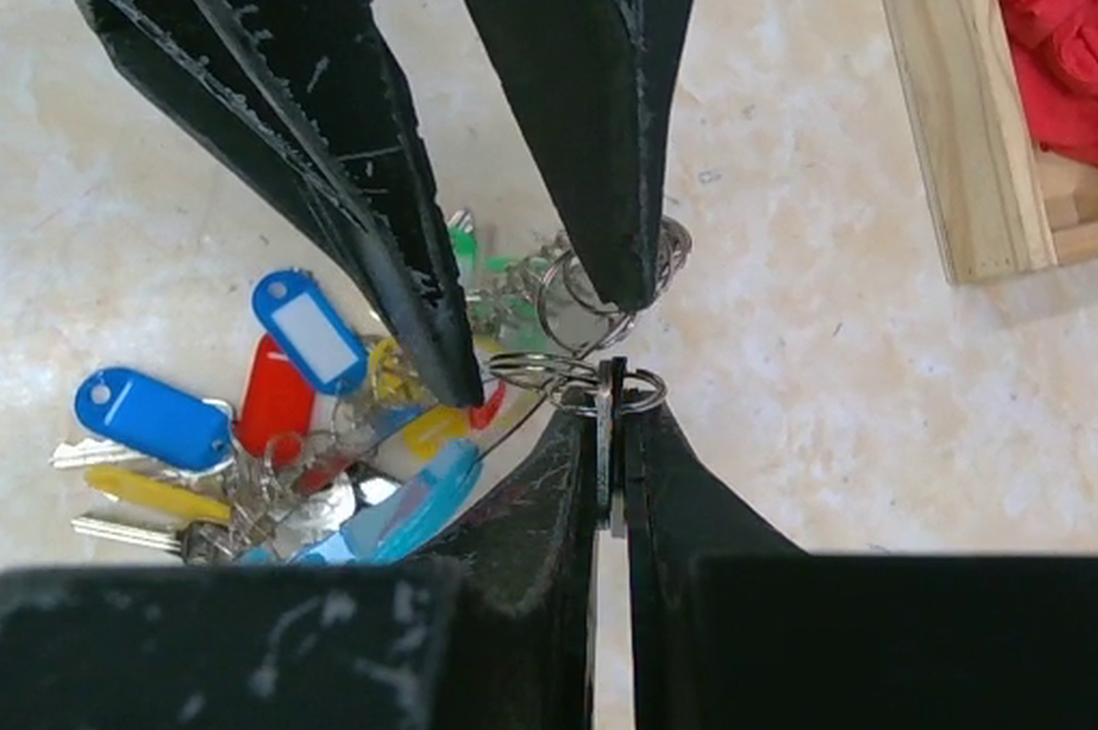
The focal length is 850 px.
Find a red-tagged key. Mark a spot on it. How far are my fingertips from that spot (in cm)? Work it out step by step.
Where the fingertips would meet: at (623, 404), depth ≈ 14.9 cm
Red-tagged key: at (280, 400), depth ≈ 28.5 cm
Ahead = object depth - fingertip depth = 28.5 - 14.9 = 13.6 cm
Right of the fingertips ≈ -12.0 cm
Down from the fingertips ≈ 1.7 cm
Straight-line distance = √(ahead² + right² + down²) = √(13.6² + (-12.0)² + 1.7²) = 18.2 cm
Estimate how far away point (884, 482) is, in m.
0.384
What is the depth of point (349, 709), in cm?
3.0
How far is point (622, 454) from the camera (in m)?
0.110
